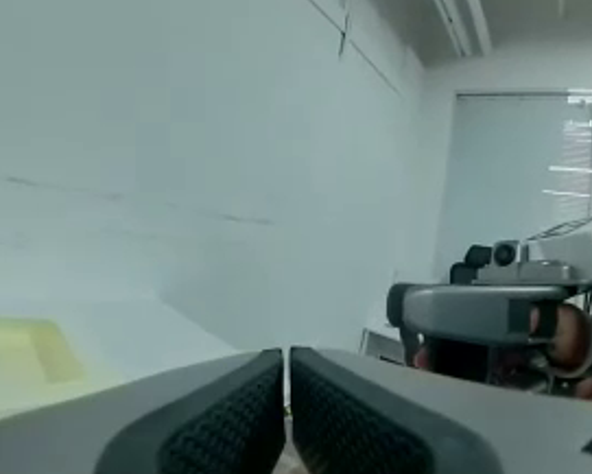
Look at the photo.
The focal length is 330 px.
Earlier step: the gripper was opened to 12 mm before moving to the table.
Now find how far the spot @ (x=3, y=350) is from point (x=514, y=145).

294 cm

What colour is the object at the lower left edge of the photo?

Pale yellow

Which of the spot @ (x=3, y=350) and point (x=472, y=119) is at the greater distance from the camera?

point (x=472, y=119)

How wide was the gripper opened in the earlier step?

The gripper was opened to 12 mm.

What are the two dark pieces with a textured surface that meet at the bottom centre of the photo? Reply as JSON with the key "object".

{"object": "gripper fingers"}

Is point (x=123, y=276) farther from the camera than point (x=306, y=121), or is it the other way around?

point (x=306, y=121)

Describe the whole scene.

The view looks past two dark, textured gripper fingers towards a large pale wall in an indoor room. A pale object sits at the lower left, and on the right a hand holds a grey and black device with a small camera on top. Behind it are a pale panel and some bright slatted light, with light fittings on the ceiling.

